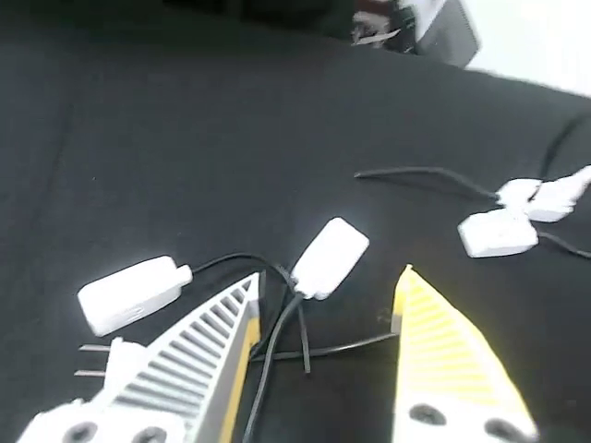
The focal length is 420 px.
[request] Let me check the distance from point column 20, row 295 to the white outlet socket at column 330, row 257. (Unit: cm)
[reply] About 18.2cm
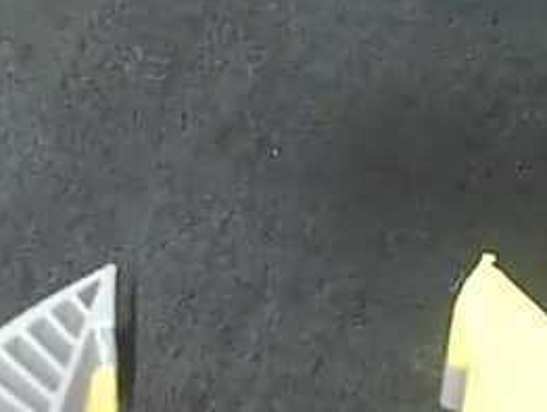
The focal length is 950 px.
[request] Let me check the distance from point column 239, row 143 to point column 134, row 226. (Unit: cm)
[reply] About 2.7cm
